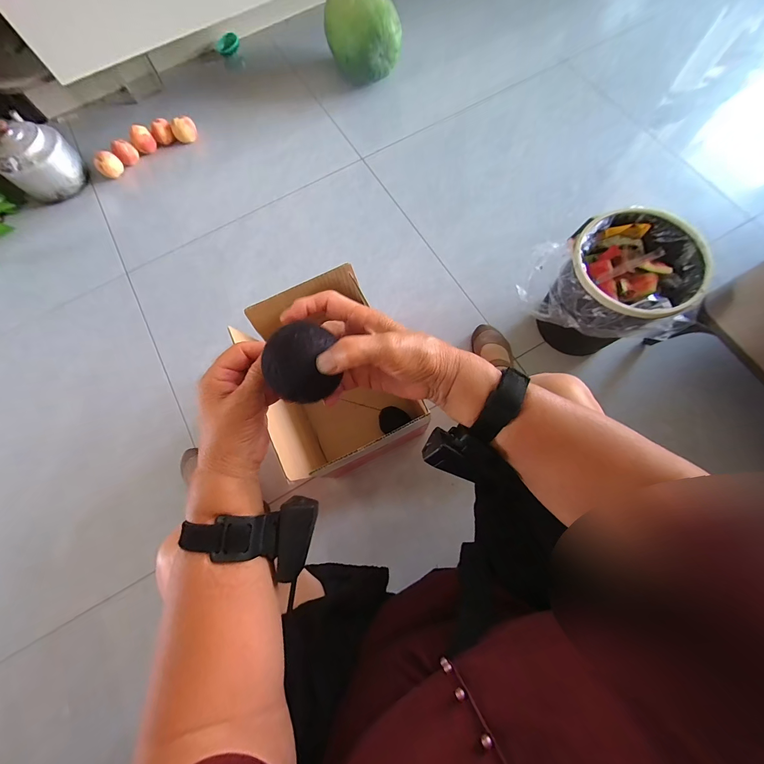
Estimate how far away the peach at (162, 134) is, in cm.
108.3
